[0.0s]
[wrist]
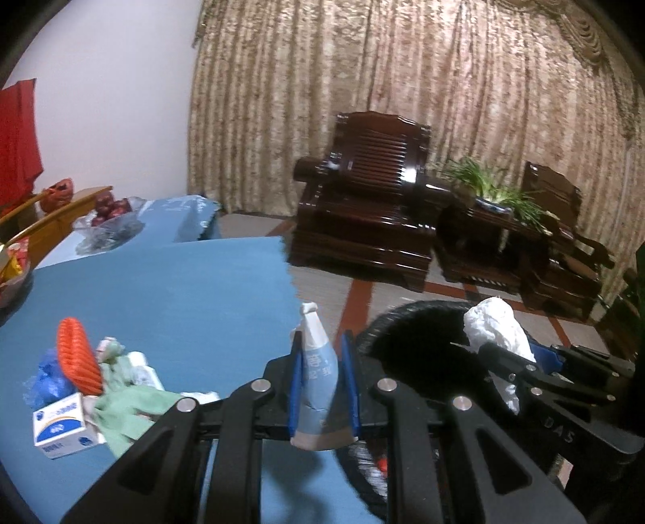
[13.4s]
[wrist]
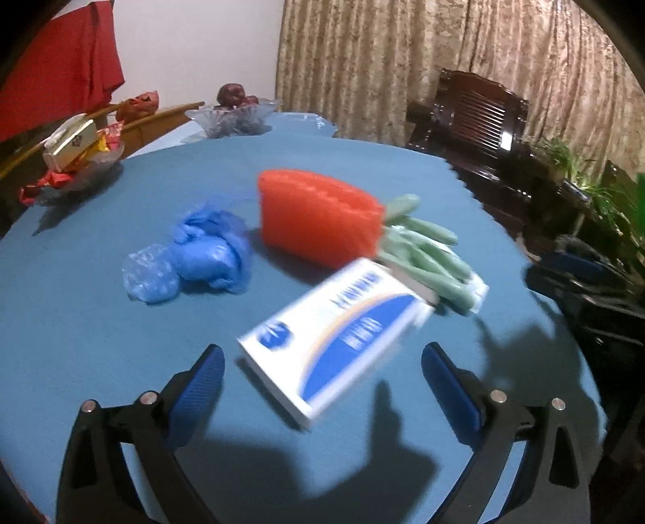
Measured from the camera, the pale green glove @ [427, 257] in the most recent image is 0.19 m away.
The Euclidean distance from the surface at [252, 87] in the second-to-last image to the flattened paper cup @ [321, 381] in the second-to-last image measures 2.40 m.
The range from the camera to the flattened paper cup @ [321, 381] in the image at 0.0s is 0.09 m.
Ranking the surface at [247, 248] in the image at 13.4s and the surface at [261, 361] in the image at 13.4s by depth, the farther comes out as the surface at [247, 248] in the image at 13.4s.
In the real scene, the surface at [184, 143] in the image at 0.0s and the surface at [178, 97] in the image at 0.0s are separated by 0.51 m, point to point.
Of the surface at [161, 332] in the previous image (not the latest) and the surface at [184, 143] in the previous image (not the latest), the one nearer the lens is the surface at [161, 332] in the previous image (not the latest).
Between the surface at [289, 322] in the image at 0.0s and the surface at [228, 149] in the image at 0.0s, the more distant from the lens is the surface at [228, 149] in the image at 0.0s.
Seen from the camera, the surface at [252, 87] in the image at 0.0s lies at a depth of 1.67 m.
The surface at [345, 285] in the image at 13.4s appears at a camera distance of 0.15 m.
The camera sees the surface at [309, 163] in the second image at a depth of 0.39 m.
